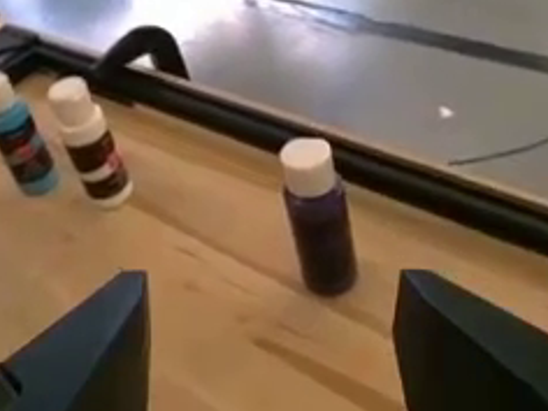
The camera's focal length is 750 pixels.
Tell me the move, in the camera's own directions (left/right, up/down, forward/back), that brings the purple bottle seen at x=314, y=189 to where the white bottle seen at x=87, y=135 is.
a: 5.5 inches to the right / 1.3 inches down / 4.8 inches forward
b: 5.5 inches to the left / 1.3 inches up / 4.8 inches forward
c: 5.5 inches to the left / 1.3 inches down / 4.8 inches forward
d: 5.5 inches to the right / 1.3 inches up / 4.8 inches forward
b
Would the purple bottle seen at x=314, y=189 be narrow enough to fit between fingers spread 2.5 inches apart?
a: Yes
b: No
a
